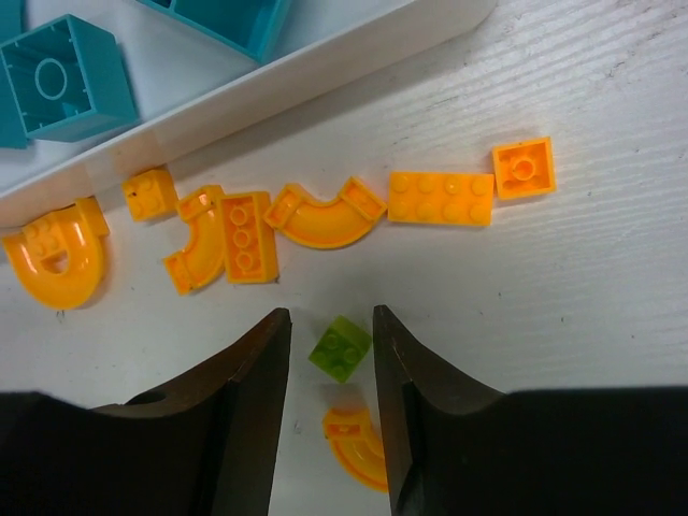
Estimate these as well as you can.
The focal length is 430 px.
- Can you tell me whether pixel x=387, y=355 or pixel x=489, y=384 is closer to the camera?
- That would be pixel x=387, y=355.
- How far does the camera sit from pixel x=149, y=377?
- Looks like 0.186 m.
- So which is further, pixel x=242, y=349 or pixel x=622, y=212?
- Pixel x=622, y=212 is more distant.
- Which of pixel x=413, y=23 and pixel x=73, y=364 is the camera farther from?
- Probably pixel x=73, y=364.
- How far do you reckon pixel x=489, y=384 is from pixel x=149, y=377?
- ~0.142 m
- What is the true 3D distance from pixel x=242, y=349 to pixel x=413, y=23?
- 0.093 m
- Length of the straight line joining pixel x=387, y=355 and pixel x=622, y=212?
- I'd say 0.087 m.
